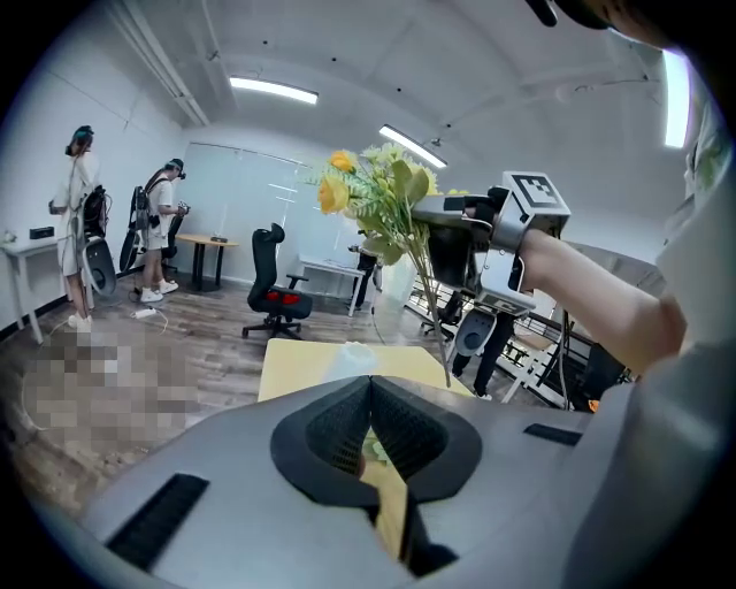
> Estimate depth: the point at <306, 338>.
about 1.984 m
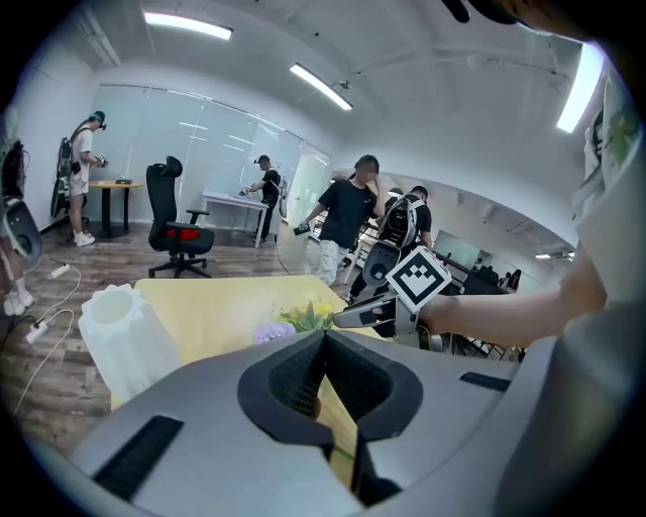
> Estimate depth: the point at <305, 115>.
about 2.993 m
